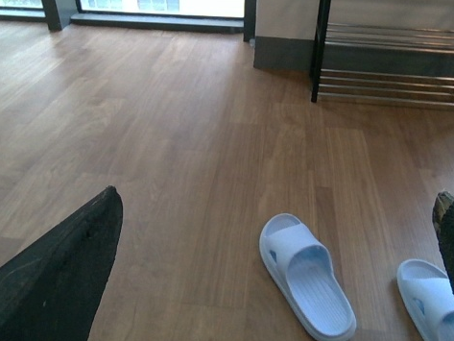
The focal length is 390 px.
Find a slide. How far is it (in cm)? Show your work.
Position in the image: (307, 278)
Endpoints: (284, 295), (332, 264)
Span in the image = sqrt((332 - 284)^2 + (295 - 264)^2) = 57 px
Physical span: about 9.5 cm
Distance from the camera = focal length * physical span / span in the image = 390 * 9.5 / 57 = 65.0 cm
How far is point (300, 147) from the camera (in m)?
0.939
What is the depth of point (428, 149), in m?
0.930
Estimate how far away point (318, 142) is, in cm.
95.3
